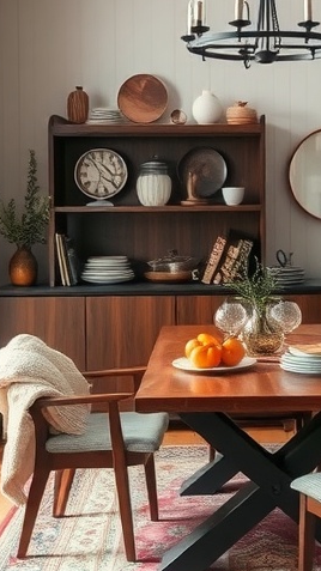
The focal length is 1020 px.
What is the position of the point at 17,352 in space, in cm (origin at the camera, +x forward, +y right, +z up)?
(371, -52, -24)

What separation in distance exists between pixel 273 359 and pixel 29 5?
3.26 metres

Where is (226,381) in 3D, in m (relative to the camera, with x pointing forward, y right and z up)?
(3.22, 0.21, -0.31)

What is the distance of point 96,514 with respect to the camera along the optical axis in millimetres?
4140

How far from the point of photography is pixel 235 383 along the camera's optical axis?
3.16 m

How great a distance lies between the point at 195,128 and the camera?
5662 mm

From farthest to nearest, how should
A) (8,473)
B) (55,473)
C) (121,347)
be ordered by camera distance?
(121,347)
(55,473)
(8,473)

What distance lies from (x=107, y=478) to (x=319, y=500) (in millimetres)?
2052

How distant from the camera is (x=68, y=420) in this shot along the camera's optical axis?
3.64 m

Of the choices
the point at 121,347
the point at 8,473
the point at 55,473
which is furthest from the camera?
the point at 121,347

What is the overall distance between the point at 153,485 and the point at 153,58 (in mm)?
2909

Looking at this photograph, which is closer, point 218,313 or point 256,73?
point 218,313

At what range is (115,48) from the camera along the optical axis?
600 cm

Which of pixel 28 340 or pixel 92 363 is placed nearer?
pixel 28 340

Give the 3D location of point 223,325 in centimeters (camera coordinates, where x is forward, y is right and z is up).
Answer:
(364, 23, -14)

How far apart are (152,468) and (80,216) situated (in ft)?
7.97

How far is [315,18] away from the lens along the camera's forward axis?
5.94 meters

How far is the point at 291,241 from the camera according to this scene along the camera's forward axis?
603cm

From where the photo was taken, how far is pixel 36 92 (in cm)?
605

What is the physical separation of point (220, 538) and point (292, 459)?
1.18ft

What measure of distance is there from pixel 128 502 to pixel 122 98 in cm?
305

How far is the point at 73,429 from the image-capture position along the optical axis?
365cm
